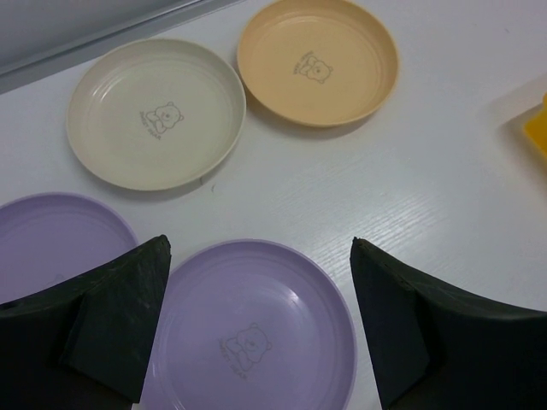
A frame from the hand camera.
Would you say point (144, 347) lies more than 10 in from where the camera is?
Nope.
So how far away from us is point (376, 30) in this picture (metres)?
0.433 m.
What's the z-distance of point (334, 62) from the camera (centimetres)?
43.0 cm.
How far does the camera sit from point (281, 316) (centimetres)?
33.0 cm.
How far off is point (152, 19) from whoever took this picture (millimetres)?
460 mm.
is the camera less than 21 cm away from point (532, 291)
Nope.
